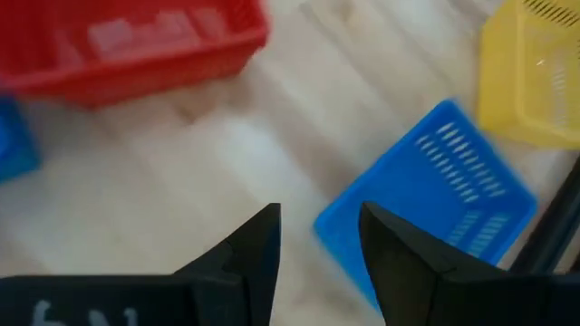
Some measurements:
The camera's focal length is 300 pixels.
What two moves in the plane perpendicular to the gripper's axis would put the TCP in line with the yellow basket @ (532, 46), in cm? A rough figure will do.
right by 26 centimeters; up by 6 centimeters
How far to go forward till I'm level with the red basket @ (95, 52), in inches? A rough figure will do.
approx. 6 inches
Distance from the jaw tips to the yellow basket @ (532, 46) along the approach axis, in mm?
approx. 266 millimeters
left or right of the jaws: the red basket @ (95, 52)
left
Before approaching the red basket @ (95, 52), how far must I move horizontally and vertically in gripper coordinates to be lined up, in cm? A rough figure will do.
left by 16 centimeters; up by 6 centimeters
